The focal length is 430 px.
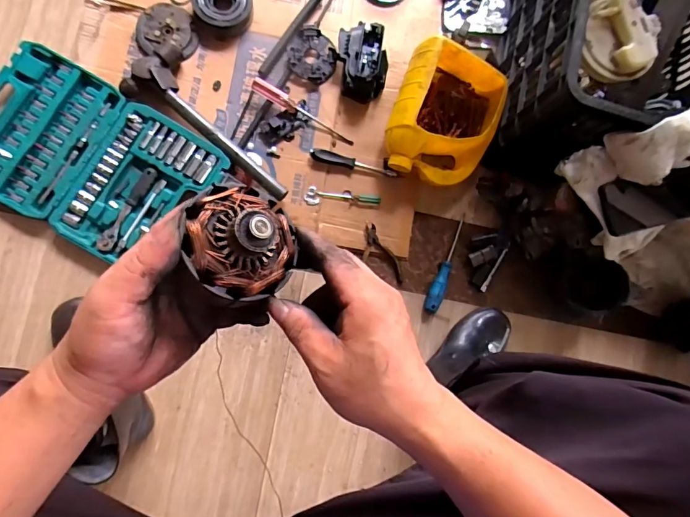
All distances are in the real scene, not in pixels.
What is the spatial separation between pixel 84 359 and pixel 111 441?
0.399 meters

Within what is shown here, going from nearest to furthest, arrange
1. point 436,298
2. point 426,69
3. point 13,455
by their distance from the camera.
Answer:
point 13,455
point 426,69
point 436,298

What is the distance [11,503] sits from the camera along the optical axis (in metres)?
0.246

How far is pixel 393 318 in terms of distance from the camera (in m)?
0.257

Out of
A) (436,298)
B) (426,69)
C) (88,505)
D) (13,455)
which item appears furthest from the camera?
(436,298)

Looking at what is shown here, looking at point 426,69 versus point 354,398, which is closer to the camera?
point 354,398

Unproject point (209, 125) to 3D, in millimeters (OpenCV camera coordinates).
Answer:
(-226, -223, 715)

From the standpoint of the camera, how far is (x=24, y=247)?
0.701 meters

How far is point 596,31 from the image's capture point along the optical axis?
58.8cm

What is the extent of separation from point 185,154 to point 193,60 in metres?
0.187

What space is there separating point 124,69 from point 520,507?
0.832 meters

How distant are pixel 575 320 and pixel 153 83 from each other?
81.2 centimetres

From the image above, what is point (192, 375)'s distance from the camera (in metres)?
0.709

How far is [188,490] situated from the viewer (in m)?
0.697

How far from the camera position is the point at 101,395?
268 mm

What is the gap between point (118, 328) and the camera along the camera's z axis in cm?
24.4

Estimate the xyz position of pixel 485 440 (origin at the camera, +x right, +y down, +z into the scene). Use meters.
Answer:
(0.085, 0.110, 0.258)

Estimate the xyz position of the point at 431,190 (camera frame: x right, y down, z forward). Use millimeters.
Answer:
(157, -125, 781)

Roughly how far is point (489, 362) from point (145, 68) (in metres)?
0.705

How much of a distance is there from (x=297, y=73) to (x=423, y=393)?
668 millimetres

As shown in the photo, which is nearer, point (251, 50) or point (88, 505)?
point (88, 505)

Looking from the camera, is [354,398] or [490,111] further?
[490,111]

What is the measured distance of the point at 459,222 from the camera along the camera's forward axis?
0.800 meters
